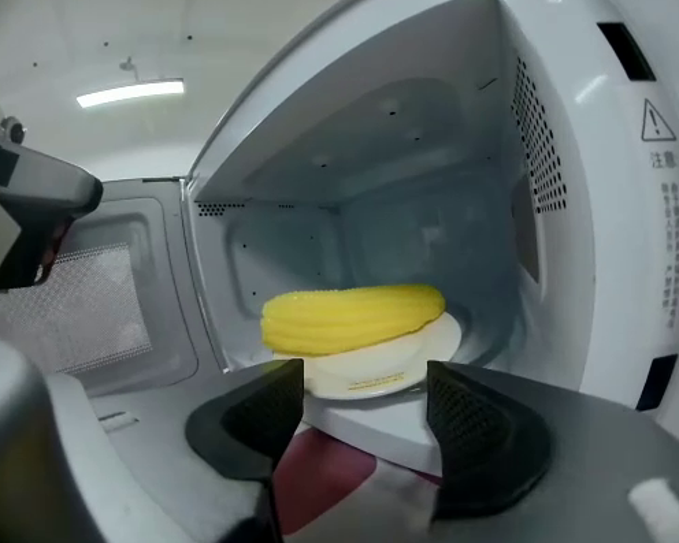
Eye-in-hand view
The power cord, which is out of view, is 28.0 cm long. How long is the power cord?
The power cord is 28.0 cm long.

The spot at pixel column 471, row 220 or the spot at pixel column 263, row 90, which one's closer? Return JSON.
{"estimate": "spot at pixel column 263, row 90"}

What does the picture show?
A gripper with black fingertips faces an open white appliance with a yellow ear of corn on a white plate.

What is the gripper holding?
Nothing

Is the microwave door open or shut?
The microwave door is open.

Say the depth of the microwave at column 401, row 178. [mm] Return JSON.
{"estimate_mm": 262}

